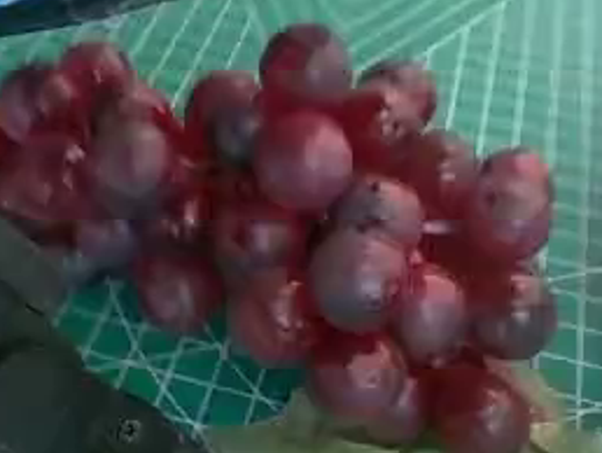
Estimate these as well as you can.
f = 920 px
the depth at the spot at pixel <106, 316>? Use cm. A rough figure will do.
20 cm

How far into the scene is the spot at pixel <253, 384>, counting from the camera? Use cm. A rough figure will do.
19 cm

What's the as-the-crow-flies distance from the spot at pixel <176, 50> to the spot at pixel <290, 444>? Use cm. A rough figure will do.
14 cm

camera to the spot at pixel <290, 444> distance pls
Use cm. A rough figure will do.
18 cm

